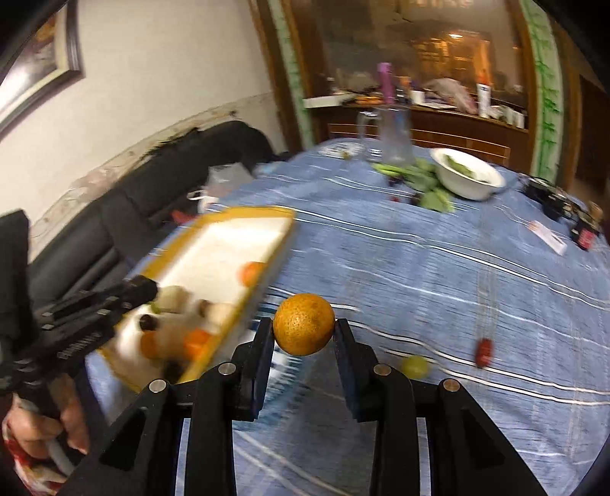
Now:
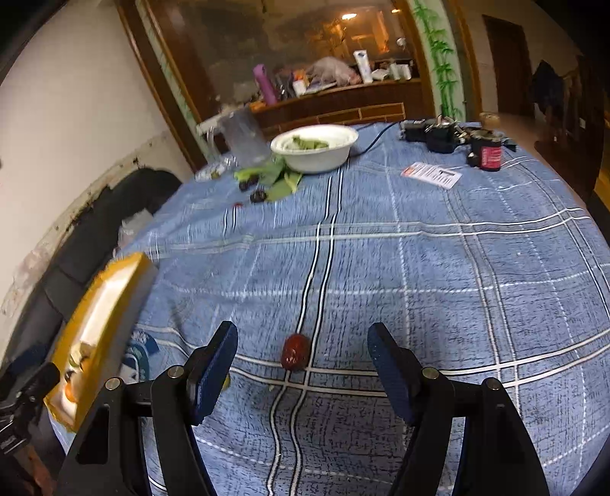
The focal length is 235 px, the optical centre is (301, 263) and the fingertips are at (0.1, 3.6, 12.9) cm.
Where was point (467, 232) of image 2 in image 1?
[569, 294]
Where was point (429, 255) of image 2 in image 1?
[551, 304]
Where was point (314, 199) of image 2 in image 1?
[470, 223]
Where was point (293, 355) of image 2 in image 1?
[488, 357]
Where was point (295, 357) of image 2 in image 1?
[488, 359]
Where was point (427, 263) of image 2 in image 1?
[550, 309]
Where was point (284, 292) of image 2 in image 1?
[463, 301]
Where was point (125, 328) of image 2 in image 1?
[261, 289]
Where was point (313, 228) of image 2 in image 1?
[476, 251]
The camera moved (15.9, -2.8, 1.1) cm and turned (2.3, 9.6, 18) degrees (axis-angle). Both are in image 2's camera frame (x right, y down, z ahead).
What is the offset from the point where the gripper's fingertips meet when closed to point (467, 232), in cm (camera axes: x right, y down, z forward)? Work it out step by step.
Match in image 1: (569, 294)
Lens distortion: too large to triangulate
Estimated depth ~ 19.7 cm
Right of the camera ~ 17.2 cm
Down from the camera ~ -3.3 cm
From the fingertips = (right, down, depth) - fingertips = (17.2, -3.3, 19.7) - (0.1, 3.6, 12.9) = (17.1, -6.9, 6.8) cm
Between the fingers? no
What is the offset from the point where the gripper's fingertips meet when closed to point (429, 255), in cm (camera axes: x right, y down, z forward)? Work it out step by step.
Match in image 1: (551, 304)
Lens distortion: too large to triangulate
Estimated depth ~ 19.4 cm
Right of the camera ~ 11.9 cm
Down from the camera ~ -0.7 cm
From the fingertips = (right, down, depth) - fingertips = (11.9, -0.7, 19.4) - (0.1, 3.6, 12.9) = (11.8, -4.3, 6.5) cm
Between the fingers? no
